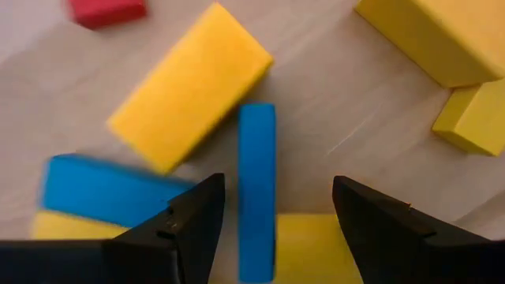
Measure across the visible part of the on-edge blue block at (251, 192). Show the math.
True span: about 1.4 cm
Edges: (239, 192), (274, 192)
Apparent span = 274 - 239 = 35 px
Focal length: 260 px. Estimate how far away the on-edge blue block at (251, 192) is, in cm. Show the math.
Distance = focal length * true span / apparent span = 260 * 1.4 / 35 = 10.4 cm
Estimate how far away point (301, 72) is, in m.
0.12
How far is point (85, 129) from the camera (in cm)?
12.1
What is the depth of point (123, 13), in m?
0.11
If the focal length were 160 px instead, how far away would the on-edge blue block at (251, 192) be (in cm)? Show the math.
Distance = focal length * true span / apparent span = 160 * 1.4 / 35 = 6.4 cm
